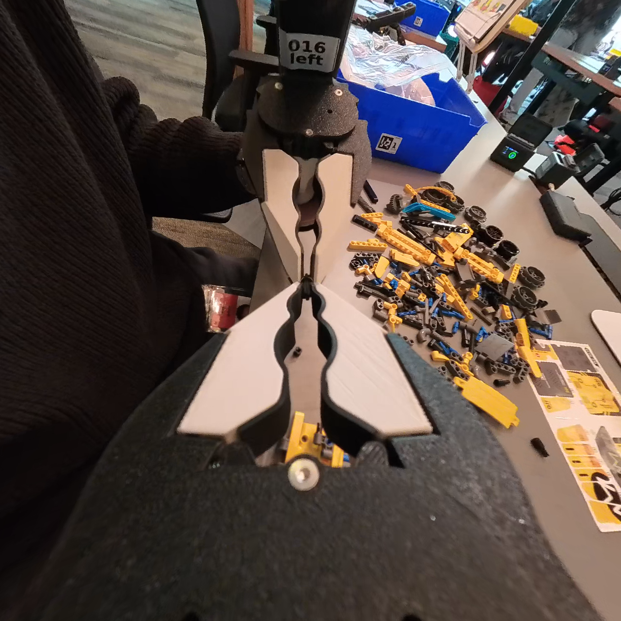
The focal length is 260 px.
Depth reading at point (231, 161)?
A. 19.6 cm B. 13.4 cm C. 28.6 cm
C
How far is point (451, 329) away from point (231, 161)?
A. 10.3 cm B. 31.9 cm C. 18.2 cm
B
Tell me by how much point (425, 245) is farther from the camera than point (451, 329).
A. 6.9 cm B. 15.1 cm
A
What distance separates point (34, 195) from the camera?
A. 16.5 cm B. 35.0 cm
A
Work out how far point (439, 360) is from the camera's viewpoint.
A. 61.6 cm B. 132.4 cm C. 28.6 cm
C
